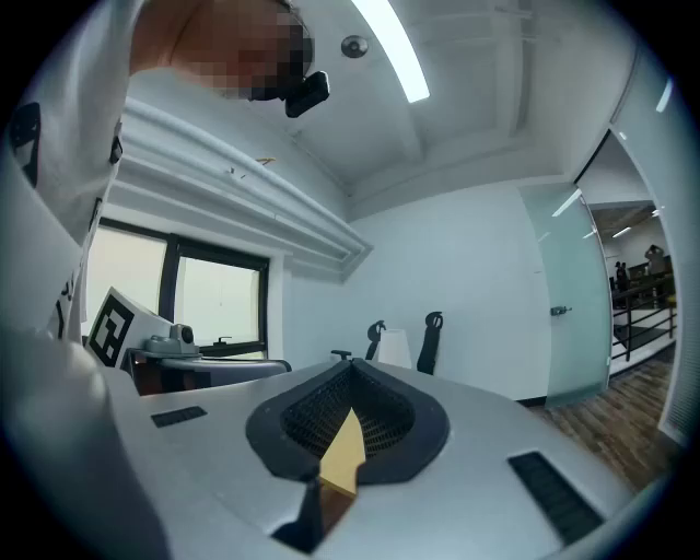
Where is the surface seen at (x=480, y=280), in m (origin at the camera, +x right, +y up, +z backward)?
(1.307, -0.010, -1.420)

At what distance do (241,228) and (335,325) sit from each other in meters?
1.514

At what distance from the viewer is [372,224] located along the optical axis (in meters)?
2.209

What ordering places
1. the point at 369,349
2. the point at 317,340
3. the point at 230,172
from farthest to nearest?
the point at 317,340, the point at 369,349, the point at 230,172

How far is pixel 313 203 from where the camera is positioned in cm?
120.7

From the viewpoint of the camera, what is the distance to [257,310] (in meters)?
1.518

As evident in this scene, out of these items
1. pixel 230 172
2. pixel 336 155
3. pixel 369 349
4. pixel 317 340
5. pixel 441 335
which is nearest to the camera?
pixel 230 172

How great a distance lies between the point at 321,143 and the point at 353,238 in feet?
4.578

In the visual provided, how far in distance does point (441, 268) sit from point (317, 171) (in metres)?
2.027

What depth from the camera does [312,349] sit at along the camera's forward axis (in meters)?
1.700

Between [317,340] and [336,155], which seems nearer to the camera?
[317,340]

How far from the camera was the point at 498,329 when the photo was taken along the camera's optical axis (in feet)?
4.142

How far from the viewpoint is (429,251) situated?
5.732 feet

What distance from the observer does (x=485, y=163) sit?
1.509 m

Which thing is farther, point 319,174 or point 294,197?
point 319,174

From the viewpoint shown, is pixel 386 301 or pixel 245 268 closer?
pixel 245 268

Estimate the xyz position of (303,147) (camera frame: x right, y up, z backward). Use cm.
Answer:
(-62.9, 176.1, -181.2)

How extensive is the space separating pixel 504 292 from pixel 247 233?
96.30 inches

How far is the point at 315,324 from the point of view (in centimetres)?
181.0

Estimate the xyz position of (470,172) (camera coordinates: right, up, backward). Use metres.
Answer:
(1.513, 1.356, -1.601)

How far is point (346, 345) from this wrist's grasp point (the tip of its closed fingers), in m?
2.225

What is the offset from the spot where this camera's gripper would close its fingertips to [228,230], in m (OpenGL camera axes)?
(-0.968, 0.445, -1.004)

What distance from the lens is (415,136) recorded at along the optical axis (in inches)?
64.59

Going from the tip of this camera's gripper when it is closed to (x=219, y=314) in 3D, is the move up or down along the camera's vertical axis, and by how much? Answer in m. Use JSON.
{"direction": "down", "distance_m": 0.252}

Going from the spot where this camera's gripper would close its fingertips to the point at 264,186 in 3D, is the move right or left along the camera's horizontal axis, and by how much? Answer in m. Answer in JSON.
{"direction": "left", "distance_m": 0.636}

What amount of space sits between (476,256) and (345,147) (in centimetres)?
212.8

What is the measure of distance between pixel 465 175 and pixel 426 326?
1.920 m
